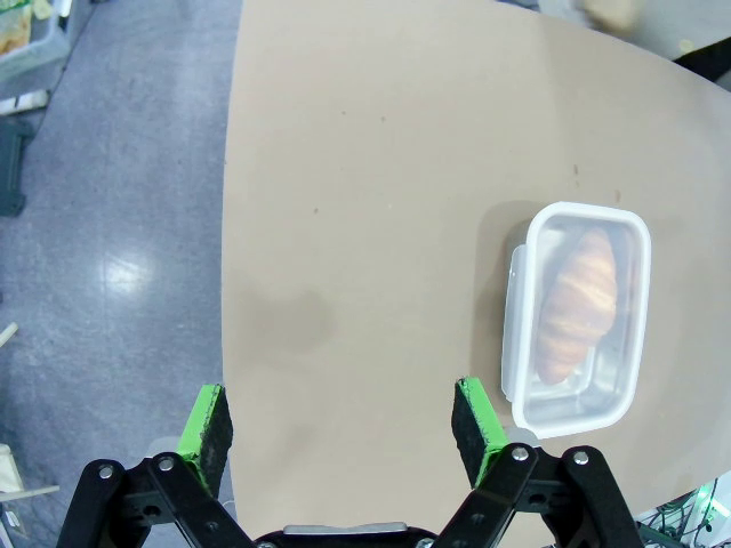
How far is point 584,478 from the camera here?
8.2 cm

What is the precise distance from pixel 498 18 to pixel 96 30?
4.585 ft

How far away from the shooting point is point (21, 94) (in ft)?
3.365

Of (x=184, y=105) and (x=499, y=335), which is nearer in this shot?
(x=499, y=335)

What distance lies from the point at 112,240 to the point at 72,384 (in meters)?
0.526

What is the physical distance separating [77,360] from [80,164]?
64.2 centimetres

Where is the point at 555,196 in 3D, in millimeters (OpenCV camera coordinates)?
(182, -79, 345)

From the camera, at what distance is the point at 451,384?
35.3 cm

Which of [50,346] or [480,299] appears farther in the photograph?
[50,346]

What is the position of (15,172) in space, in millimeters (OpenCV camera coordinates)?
(-1127, -363, 1002)

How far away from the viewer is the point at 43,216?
1.091 metres

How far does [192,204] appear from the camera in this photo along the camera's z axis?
3.741 feet

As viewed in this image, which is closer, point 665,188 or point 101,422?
point 665,188

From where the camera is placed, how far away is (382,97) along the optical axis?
32.3cm

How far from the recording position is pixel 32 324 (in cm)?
112.4

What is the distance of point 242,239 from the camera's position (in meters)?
0.323

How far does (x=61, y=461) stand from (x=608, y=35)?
1878mm

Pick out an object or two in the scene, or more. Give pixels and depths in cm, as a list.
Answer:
- golden bread (578, 303): 35.7 cm
